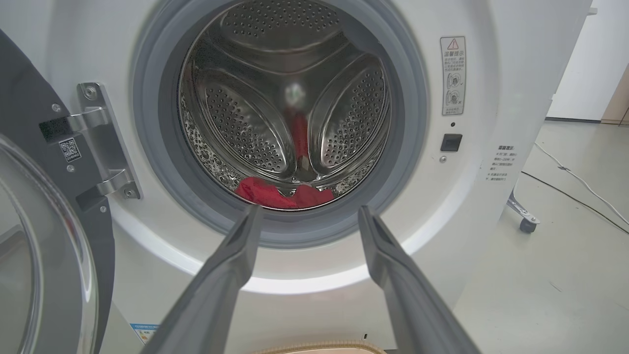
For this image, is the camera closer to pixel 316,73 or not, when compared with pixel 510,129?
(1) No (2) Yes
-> 1
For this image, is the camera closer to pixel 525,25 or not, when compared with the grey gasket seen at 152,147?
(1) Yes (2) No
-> 1
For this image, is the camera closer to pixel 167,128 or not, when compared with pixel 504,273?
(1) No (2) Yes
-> 2
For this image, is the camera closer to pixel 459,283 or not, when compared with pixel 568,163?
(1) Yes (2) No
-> 1
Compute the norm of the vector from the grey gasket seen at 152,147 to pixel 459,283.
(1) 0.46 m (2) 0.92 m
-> 1
